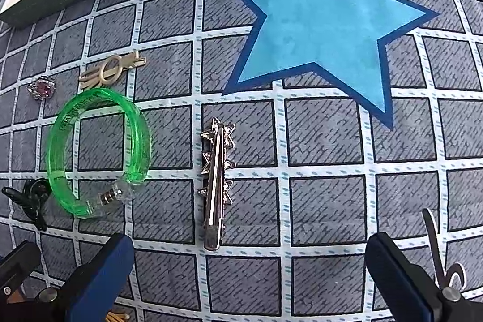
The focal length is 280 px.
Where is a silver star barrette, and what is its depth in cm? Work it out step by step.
Location: (216, 183)
Opposite edges: (213, 250), (219, 120)
Span in the image = sqrt((219 - 213)**2 + (250 - 120)**2) = 130 px
True span ~ 6.5 cm
Depth = focal length * true span / span in the image = 280 * 6.5 / 130 = 14.0 cm
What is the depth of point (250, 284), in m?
0.130
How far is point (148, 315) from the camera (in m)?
0.137
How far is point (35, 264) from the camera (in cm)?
12.5
